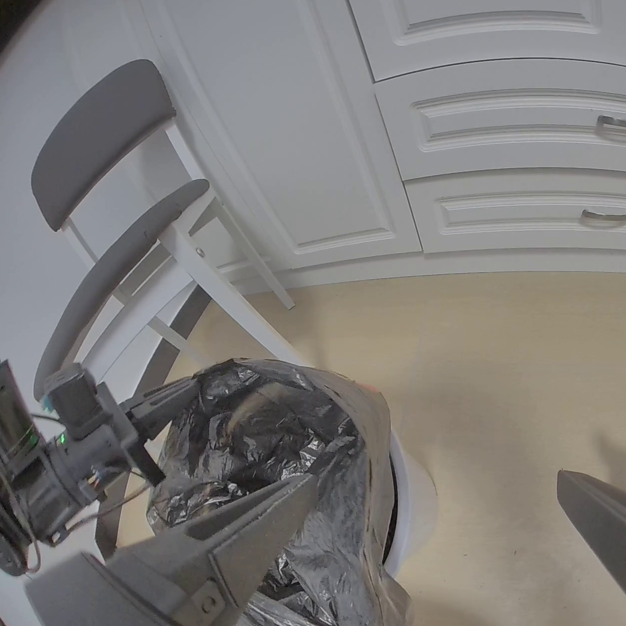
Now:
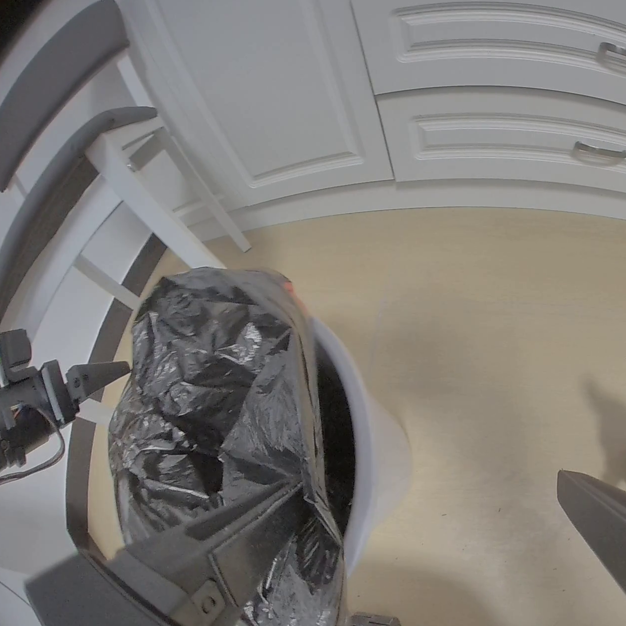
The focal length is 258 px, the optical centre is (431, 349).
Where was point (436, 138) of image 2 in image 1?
[458, 216]
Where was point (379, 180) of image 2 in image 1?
[409, 252]
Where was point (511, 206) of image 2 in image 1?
[528, 270]
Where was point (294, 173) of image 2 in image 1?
[334, 244]
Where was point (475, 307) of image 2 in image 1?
[496, 369]
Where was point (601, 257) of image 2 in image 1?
[613, 314]
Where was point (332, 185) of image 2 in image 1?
[368, 255]
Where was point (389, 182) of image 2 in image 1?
[418, 253]
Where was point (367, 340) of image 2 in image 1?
[401, 398]
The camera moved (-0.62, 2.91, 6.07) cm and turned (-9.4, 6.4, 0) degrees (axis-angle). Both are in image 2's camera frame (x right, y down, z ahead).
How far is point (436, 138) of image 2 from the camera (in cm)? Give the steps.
Match in image 1: (458, 216)
Lens distortion: too large to triangulate
Estimated depth ~ 38.7 cm
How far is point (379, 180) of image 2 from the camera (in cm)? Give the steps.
Match in image 1: (409, 252)
Lens distortion: too large to triangulate
Estimated depth ~ 47.9 cm
